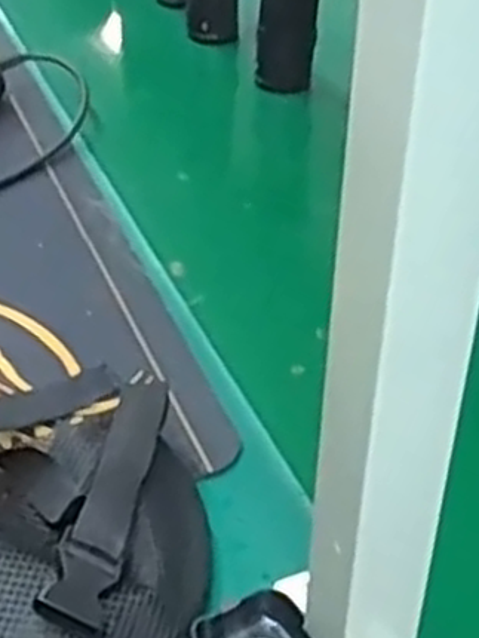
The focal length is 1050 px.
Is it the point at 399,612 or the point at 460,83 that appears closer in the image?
the point at 460,83

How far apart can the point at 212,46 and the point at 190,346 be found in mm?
522

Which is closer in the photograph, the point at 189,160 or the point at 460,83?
the point at 460,83

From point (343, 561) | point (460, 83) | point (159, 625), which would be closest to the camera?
point (460, 83)

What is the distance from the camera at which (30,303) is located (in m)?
0.725

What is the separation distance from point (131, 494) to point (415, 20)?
296 mm

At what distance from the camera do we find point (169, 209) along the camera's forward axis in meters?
0.843

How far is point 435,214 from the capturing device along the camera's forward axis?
1.098ft

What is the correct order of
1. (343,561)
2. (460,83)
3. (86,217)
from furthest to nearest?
(86,217)
(343,561)
(460,83)

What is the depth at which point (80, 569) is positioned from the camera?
1.537 feet

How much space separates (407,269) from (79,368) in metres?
0.350

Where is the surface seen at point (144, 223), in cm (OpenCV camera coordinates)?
(-7.4, -7.4, 81.0)

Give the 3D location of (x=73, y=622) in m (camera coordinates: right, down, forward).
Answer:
(-0.071, 0.129, 0.448)

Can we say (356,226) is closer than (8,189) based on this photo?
Yes

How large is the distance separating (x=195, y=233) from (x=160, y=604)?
15.15 inches

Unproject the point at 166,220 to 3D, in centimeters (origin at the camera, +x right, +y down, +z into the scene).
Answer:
(-5.8, -7.8, 82.7)

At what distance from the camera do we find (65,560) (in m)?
0.468

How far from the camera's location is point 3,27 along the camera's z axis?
44.08 inches

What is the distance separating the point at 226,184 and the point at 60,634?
20.15 inches

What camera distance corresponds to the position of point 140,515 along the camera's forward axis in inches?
20.48

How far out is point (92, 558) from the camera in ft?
1.583

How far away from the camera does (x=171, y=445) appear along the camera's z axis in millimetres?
597

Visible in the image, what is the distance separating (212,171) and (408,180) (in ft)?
1.984
